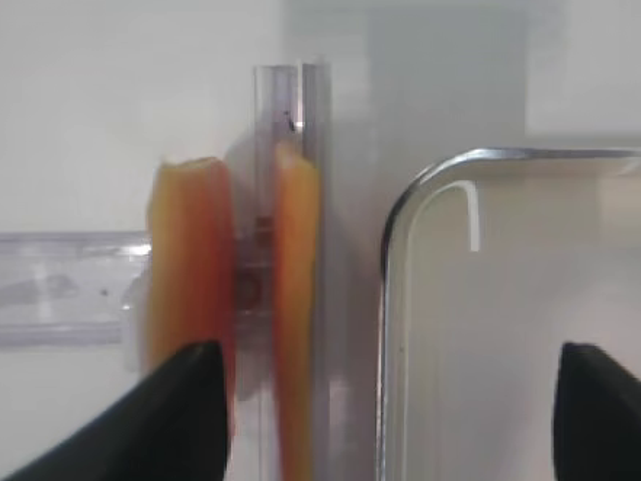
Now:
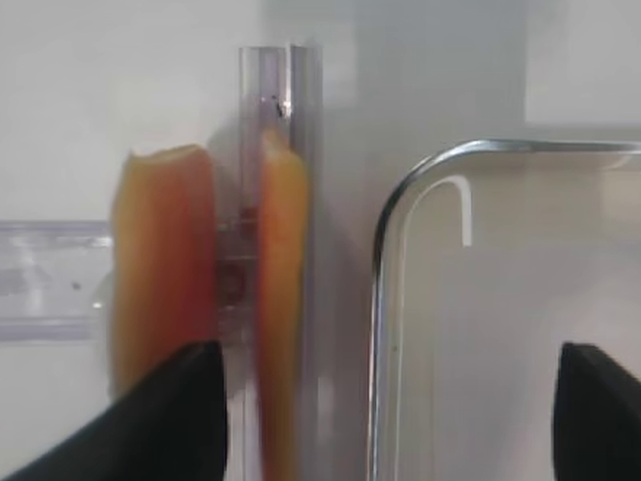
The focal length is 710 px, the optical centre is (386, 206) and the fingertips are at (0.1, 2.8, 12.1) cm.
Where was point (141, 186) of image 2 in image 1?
[173, 191]
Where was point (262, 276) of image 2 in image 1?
[278, 279]
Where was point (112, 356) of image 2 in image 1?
[145, 356]
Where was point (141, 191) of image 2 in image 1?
[173, 195]
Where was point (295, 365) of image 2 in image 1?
[309, 365]
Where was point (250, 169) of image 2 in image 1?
[265, 180]
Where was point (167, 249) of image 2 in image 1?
[195, 248]
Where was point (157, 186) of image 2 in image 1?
[186, 192]
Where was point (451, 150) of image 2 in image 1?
[452, 159]
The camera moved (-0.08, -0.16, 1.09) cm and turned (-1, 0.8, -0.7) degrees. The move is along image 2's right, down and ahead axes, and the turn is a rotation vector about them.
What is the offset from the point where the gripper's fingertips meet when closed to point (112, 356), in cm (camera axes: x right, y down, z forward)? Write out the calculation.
Same point in image 1: (145, 356)
Lens distortion: small
Corrected for the turn = (145, 356) rotated by (1, -0.8, 0.7) degrees = (133, 341)
Disparity in x = 133 - 112 = 21 px
Pixels from centre = 133 - 386 = -253 px
Depth = (focal length × move right - pixels from centre × move ahead) / disparity = (710 × (-0.08) - (-253) × 1.09) / 21 = (-56.8 - (-275.77)) / 21 = 218.97 / 21 = 10.4 cm
Right of the camera = (x - centre x) × depth / focal length = (112 - 386) × 10.4 / 710 = -4.0 cm
Down from the camera = (y - centre y) × depth / focal length = (356 - 206) × 10.4 / 710 = 2.2 cm
Offset = (right, down, depth) - fingertips = (-4.0, 2.2, 10.4) - (0.1, 2.8, 12.1) = (-4.1, -0.6, -1.7) cm
If I closed now, would that point be between the fingertips? maybe
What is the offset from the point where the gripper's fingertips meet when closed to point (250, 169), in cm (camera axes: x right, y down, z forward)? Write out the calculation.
Same point in image 1: (265, 180)
Lens distortion: small
Corrected for the turn = (265, 180) rotated by (1, -0.8, 0.7) degrees = (255, 166)
Disparity in x = 255 - 250 = 5 px, too small to triangulate
Estimated depth ≈ 20.4 cm
Right of the camera = (x - centre x) × depth / focal length = (250 - 386) × 20.4 / 710 = -3.9 cm
Down from the camera = (y - centre y) × depth / focal length = (169 - 206) × 20.4 / 710 = -1.1 cm
Offset = (right, down, depth) - fingertips = (-3.9, -1.1, 20.4) - (0.1, 2.8, 12.1) = (-4.0, -3.9, 8.3) cm
If I closed now, would that point be between the fingertips? no
